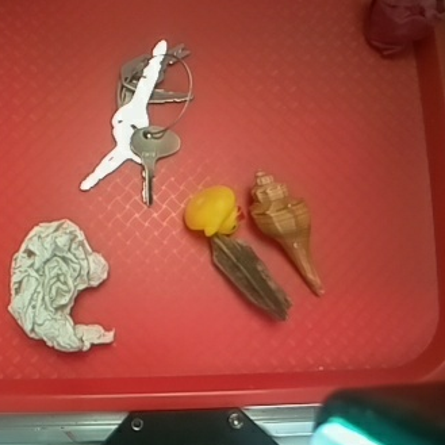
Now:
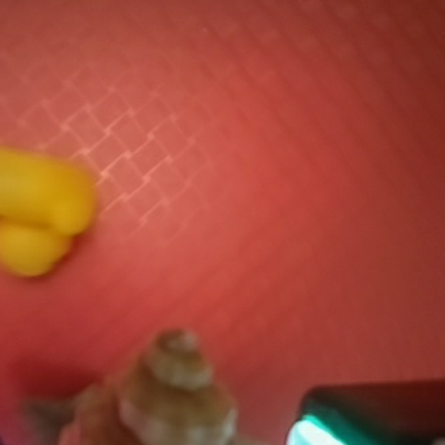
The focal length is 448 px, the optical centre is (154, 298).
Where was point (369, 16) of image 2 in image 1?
[368, 77]
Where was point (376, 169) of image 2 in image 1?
[384, 147]
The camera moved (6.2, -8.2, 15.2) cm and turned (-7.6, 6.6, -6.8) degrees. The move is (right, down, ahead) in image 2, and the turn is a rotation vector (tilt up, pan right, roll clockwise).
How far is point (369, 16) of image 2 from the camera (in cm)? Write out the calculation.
Match in image 1: (368, 77)
Lens distortion: too large to triangulate
Estimated depth: about 14.1 cm
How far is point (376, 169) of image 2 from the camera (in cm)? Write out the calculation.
Match in image 1: (384, 147)
Lens distortion: too large to triangulate
Estimated depth: about 14.6 cm
